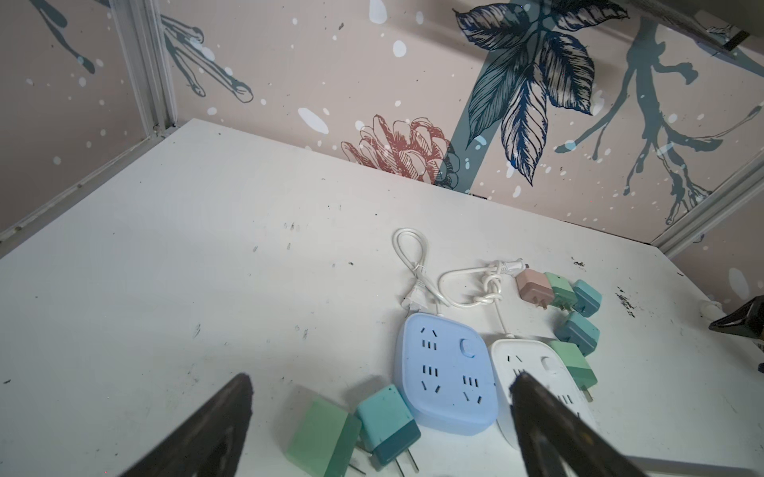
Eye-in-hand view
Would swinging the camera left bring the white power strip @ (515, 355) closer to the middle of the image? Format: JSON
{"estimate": "no"}

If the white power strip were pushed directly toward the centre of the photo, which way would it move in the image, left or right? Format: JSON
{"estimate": "left"}

